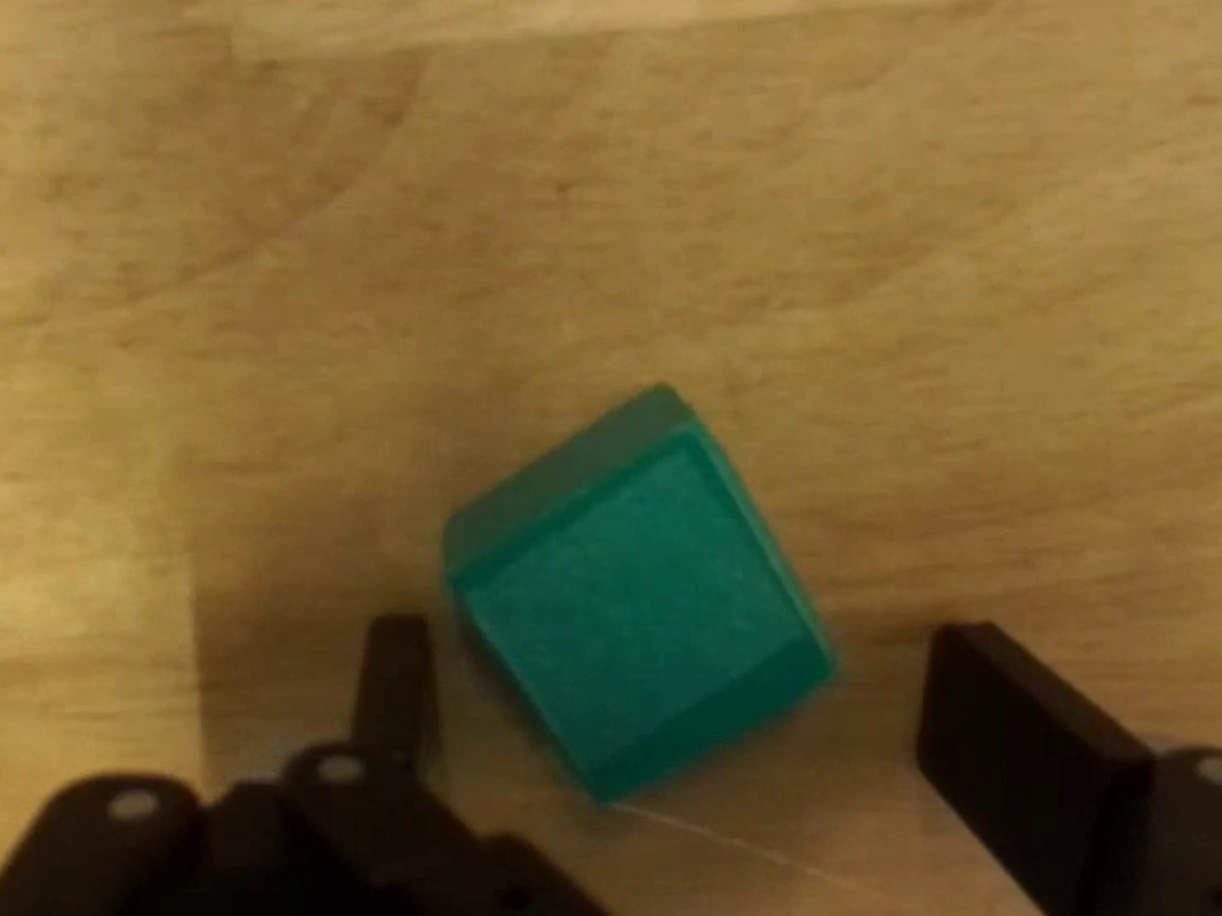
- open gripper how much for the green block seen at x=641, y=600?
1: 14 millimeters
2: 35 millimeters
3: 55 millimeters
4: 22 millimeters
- 2: 35 millimeters
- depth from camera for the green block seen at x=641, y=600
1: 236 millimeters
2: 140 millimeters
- 2: 140 millimeters
